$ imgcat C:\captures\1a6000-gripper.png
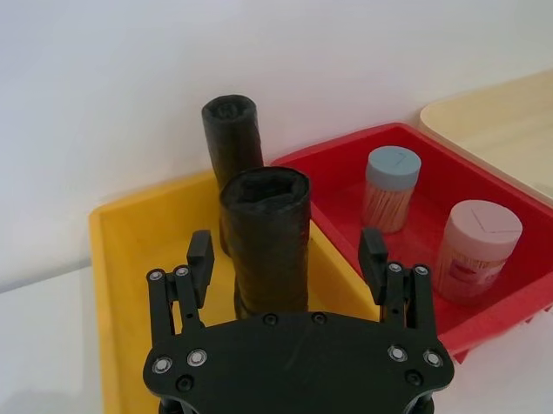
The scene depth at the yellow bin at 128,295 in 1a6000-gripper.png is 317 mm.
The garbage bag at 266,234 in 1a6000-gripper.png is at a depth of 173 mm.
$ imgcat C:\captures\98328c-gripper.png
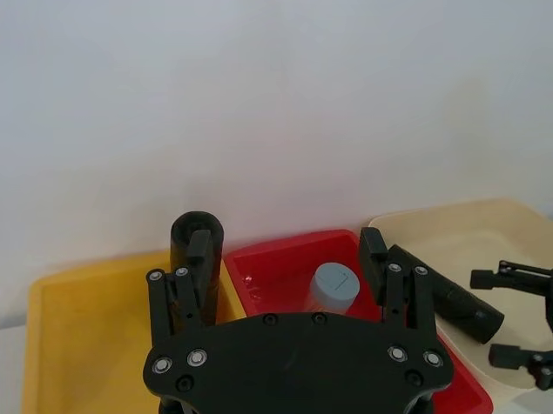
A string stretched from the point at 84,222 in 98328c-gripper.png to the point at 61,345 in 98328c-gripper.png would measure 132 mm.
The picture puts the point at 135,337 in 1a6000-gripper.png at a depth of 286 mm.
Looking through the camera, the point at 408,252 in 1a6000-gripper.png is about 361 mm away.
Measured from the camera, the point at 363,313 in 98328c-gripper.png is 450 mm away.
